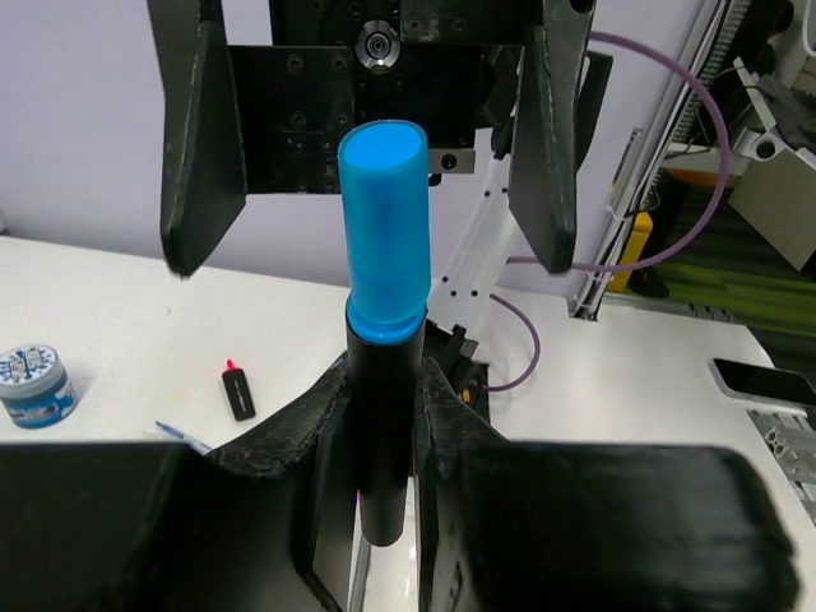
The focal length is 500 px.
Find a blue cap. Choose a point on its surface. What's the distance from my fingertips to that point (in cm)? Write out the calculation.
Where the fingertips would meet: pixel (387, 366), depth ≈ 14.9 cm
Blue cap: pixel (384, 153), depth ≈ 8.4 cm
Ahead = object depth - fingertip depth = 8.4 - 14.9 = -6.5 cm
Right of the fingertips ≈ 0.2 cm
Down from the fingertips ≈ -4.3 cm
Straight-line distance = √(ahead² + right² + down²) = √((-6.5)² + 0.2² + (-4.3)²) = 7.8 cm
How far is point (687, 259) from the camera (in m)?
2.762
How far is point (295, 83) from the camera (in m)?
0.169
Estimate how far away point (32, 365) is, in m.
0.531
